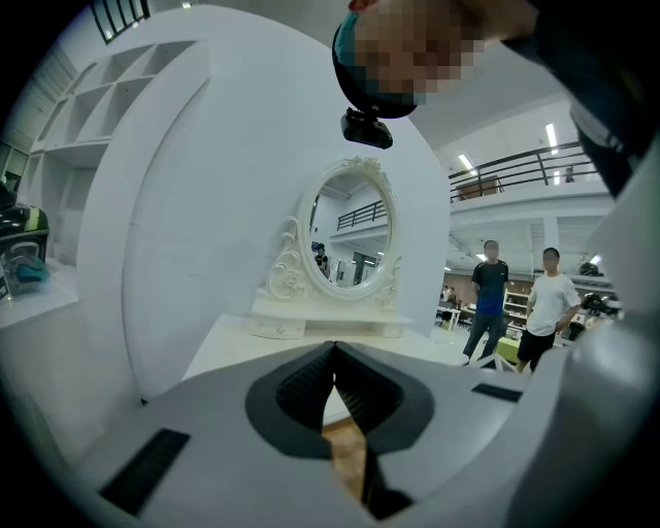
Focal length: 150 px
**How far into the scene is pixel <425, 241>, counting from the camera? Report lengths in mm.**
approximately 936 mm

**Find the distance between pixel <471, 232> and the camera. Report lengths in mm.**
approximately 2646 mm

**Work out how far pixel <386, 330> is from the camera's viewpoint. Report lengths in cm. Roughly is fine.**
approximately 65 cm

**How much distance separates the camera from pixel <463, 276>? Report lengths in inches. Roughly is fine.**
approximately 177 in

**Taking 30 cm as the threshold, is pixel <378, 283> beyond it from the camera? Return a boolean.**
true

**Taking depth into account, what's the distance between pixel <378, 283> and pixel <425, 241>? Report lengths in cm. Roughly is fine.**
approximately 50 cm

